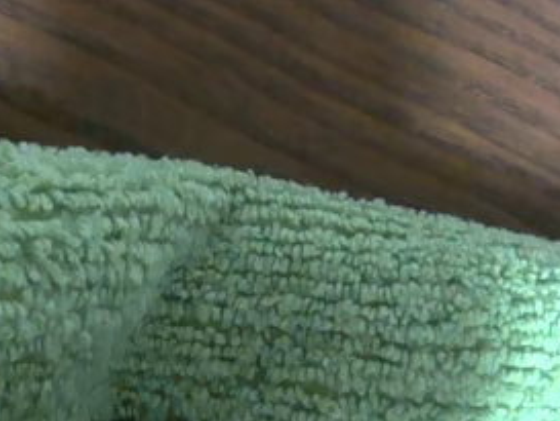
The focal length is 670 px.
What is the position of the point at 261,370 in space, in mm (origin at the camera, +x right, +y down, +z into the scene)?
(-3, 23, 96)

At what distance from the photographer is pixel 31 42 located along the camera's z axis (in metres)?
0.087

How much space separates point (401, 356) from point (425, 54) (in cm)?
5.1

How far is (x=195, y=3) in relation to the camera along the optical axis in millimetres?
99

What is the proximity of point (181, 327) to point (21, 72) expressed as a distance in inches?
1.62

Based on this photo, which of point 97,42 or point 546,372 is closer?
point 97,42

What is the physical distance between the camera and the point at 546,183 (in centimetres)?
13.5

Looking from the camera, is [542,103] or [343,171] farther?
[542,103]

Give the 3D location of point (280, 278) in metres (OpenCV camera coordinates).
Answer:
(0.000, 0.010, 0.095)

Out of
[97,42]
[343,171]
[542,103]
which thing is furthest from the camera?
[542,103]

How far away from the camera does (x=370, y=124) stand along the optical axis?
0.115 meters

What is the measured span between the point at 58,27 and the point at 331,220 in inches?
1.86

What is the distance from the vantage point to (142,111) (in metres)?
0.095

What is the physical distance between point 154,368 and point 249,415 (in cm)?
1.6

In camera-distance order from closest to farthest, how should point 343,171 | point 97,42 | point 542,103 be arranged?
point 97,42 → point 343,171 → point 542,103

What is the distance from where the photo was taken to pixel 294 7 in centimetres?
10.7

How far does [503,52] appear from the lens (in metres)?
0.128

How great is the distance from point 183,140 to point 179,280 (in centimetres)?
2.2

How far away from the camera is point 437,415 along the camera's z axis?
0.358 feet

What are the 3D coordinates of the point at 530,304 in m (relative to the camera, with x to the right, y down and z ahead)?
(0.038, 0.015, 0.113)

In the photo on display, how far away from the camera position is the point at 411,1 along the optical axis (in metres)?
0.118

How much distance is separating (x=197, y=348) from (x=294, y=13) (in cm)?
5.4

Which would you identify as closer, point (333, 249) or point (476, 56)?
point (333, 249)
